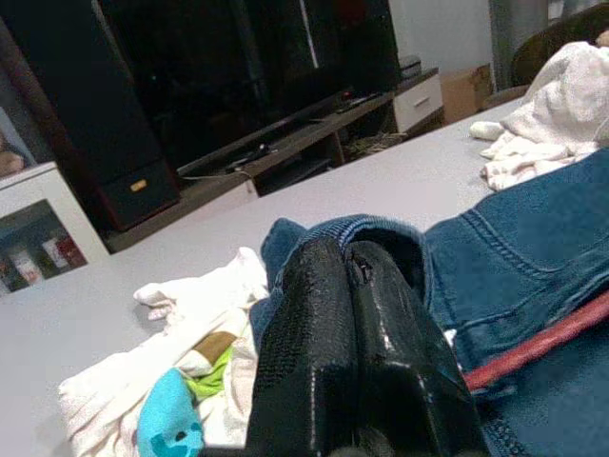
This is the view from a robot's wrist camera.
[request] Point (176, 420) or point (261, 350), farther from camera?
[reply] Point (176, 420).
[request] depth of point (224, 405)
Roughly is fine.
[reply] Approximately 280 millimetres.
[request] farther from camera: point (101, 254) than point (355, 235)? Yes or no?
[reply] Yes.
